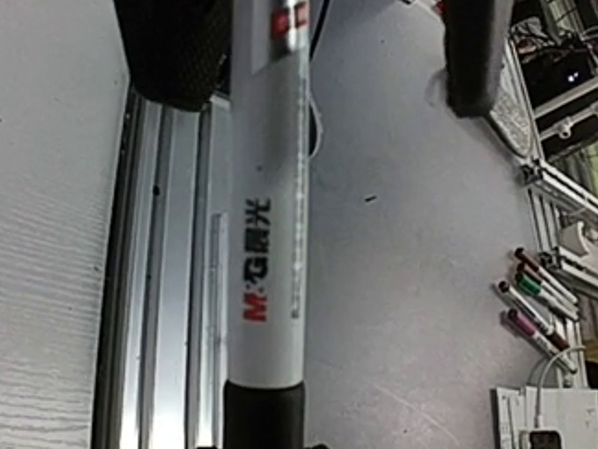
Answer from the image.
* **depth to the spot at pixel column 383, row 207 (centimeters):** 53.5
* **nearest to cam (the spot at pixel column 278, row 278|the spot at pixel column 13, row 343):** spot at pixel column 278, row 278
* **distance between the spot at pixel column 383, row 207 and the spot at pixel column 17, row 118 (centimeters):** 31.2
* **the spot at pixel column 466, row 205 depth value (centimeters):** 63.3
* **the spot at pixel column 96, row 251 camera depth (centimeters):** 34.9
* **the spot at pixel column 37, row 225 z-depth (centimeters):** 32.9
